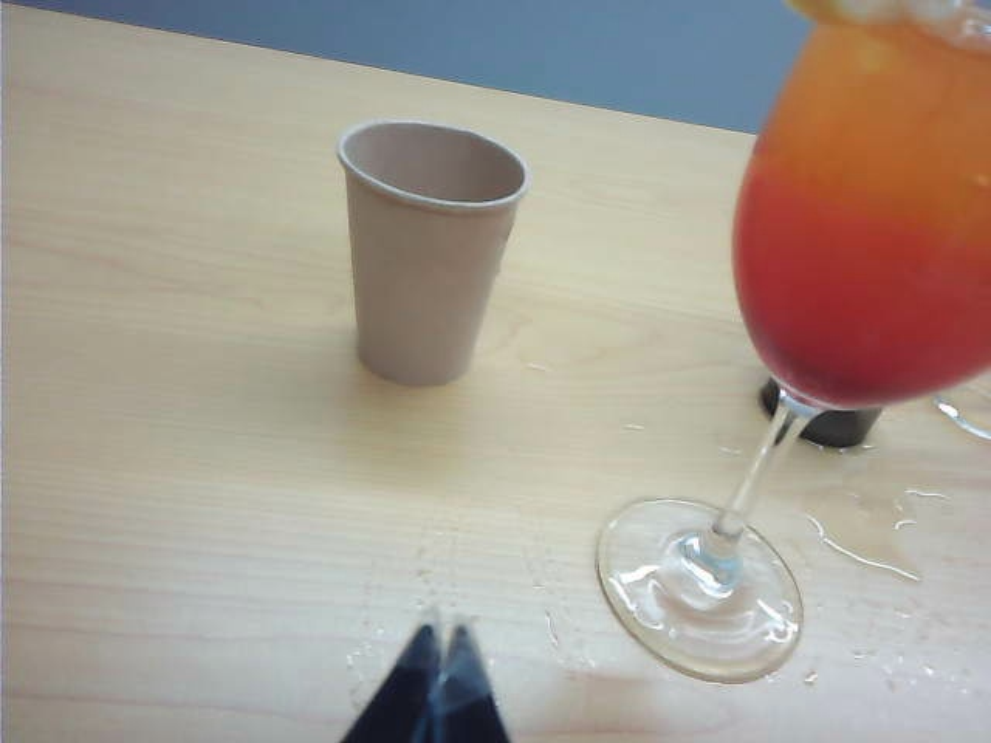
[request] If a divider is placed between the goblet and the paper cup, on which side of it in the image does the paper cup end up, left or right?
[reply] left
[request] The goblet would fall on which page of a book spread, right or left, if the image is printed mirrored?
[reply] left
